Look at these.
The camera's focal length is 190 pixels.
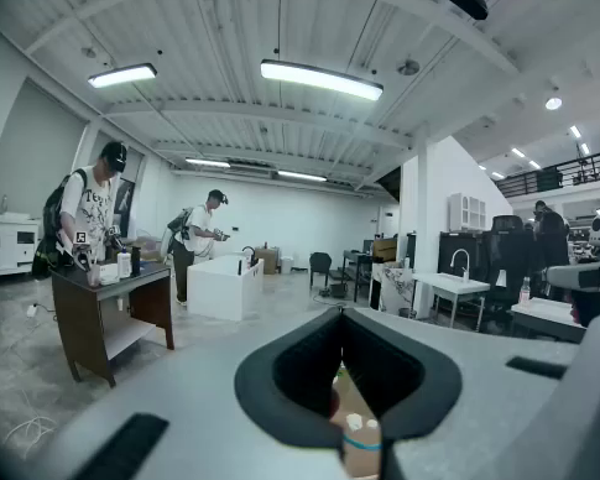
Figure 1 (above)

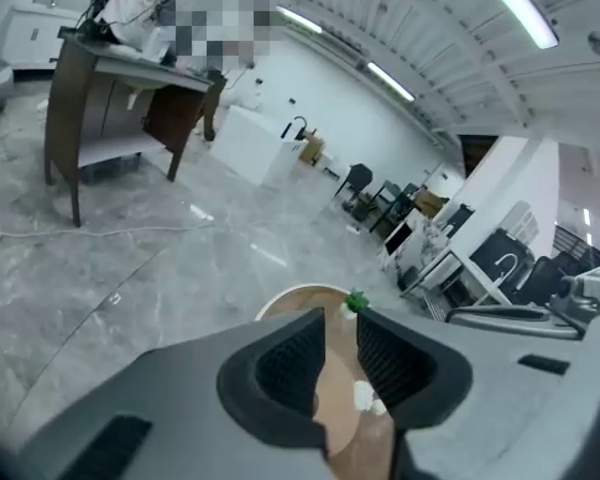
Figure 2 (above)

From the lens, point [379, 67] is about two hundred forty-three centimetres away.
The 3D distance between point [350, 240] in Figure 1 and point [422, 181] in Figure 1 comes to three hundred thirty-five centimetres.
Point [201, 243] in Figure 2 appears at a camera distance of one hundred five centimetres.
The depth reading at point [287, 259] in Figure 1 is five hundred eleven centimetres.
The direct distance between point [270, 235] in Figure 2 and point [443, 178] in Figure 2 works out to five hundred twenty-one centimetres.
